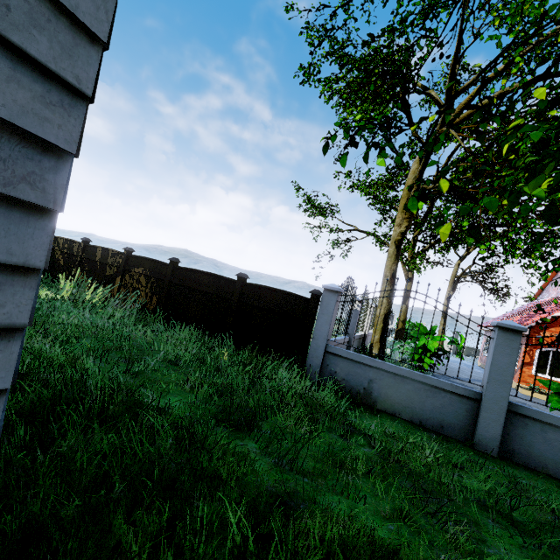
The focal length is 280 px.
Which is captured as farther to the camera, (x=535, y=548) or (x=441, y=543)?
(x=535, y=548)

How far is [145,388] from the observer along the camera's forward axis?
413cm

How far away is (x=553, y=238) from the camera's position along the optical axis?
304cm

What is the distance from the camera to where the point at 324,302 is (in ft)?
21.3

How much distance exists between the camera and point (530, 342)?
15312 millimetres

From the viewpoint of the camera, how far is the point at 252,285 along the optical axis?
293 inches

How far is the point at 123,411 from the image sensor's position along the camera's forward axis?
339cm

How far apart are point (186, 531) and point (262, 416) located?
244 centimetres

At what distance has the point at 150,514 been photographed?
2.00m

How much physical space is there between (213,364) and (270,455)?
310cm

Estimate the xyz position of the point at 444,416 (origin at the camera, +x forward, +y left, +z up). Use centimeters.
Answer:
(526, -310, -257)

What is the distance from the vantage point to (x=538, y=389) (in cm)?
1491

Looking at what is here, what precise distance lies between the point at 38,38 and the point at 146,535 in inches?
108

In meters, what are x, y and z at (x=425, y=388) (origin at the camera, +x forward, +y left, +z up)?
(5.45, -2.84, -2.12)

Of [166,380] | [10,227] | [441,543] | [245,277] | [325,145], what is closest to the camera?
[10,227]

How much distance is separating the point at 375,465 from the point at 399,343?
54.9 feet

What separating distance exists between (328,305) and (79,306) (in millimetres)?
7325

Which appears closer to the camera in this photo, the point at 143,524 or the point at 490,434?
the point at 143,524

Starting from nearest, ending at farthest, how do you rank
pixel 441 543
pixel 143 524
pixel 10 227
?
pixel 10 227 → pixel 143 524 → pixel 441 543

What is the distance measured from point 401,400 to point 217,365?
12.2ft

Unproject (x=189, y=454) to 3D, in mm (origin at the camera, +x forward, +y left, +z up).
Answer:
(2848, 921, -1775)

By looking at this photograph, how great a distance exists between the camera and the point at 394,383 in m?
5.70

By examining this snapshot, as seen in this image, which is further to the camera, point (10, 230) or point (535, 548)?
point (535, 548)
